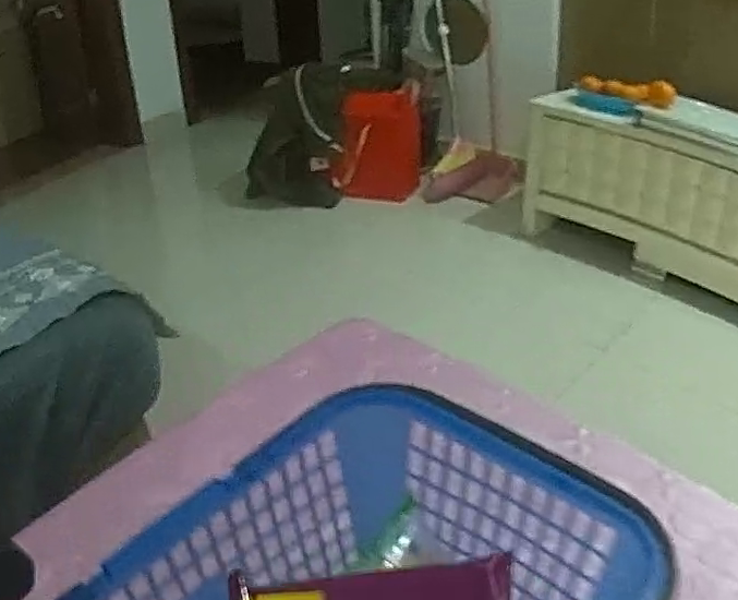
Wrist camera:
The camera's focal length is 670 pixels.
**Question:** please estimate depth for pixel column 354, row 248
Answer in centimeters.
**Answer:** About 170.1cm

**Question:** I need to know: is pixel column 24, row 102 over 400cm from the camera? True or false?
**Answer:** False

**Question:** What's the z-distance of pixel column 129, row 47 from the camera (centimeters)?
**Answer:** About 256.3cm

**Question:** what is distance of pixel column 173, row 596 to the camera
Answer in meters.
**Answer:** About 0.252m

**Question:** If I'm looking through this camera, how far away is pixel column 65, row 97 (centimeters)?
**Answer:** About 290.8cm

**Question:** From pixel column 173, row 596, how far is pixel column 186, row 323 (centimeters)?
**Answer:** About 124.9cm

